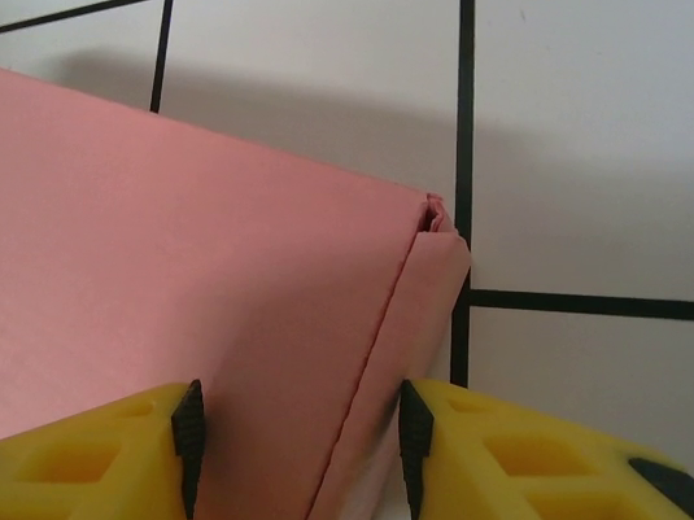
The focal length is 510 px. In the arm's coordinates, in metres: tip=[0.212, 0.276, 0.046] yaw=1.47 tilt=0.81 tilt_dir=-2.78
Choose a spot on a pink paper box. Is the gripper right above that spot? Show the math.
Pink paper box: pixel (135, 291)
Where the gripper would land: (301, 408)
Offset right in the image ≈ -0.039 m
Offset up in the image ≈ 0.023 m
Image right, in the arm's axes = (cos(yaw), sin(yaw)) = (cos(1.47), sin(1.47)) = (0.101, 0.995)
Image up, in the arm's axes = (-sin(yaw), cos(yaw)) = (-0.995, 0.101)
Move = offset right · image right + offset up · image up = -0.039 · (0.101, 0.995) + 0.023 · (-0.995, 0.101) = (-0.027, -0.036) m
Target = tip + move = (0.212, 0.276) + (-0.027, -0.036) = (0.185, 0.240) m
Distance to move = √((-0.027)² + (-0.036)²) = 0.045 m
Lined up (within 0.02 m)? 0.045 ≥ 0.02, so no
